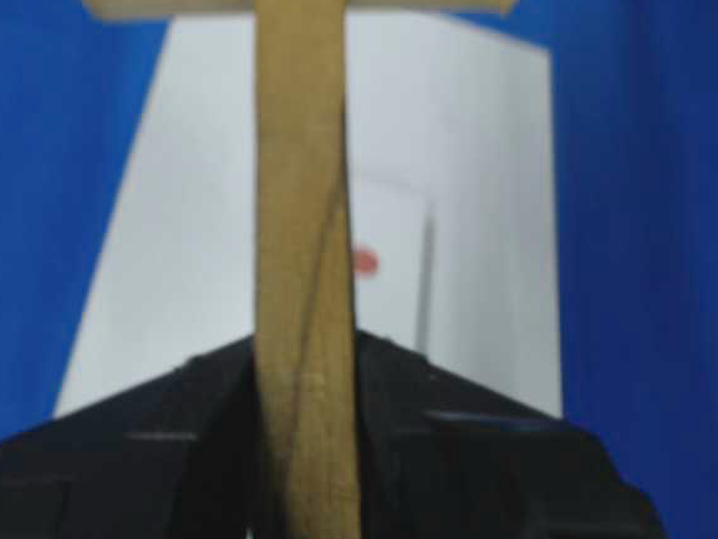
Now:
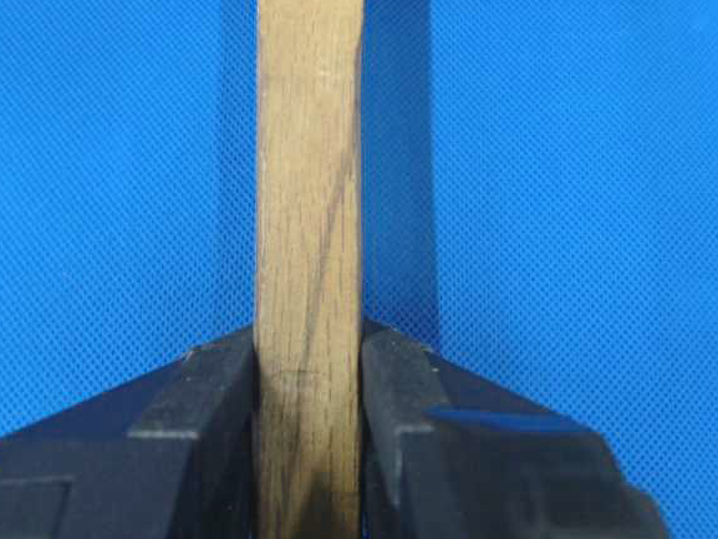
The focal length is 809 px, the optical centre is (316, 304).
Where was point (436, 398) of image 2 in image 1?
on the gripper
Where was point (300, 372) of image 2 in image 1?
moved
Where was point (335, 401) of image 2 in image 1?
moved
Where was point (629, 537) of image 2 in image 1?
on the gripper
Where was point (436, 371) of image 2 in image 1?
on the gripper
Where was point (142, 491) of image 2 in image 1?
on the gripper
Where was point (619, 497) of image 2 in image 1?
on the gripper
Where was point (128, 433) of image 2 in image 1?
on the gripper
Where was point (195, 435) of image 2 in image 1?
on the gripper
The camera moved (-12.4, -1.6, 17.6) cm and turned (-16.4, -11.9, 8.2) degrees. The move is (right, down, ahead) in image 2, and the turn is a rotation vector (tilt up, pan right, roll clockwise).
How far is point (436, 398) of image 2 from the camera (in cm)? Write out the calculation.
Match in image 1: it moves with the camera, so can't triangulate
Depth by eye: about 10.6 cm
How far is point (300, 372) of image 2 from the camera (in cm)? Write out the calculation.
Match in image 1: it moved, so can't triangulate
Depth by eye: about 12.6 cm
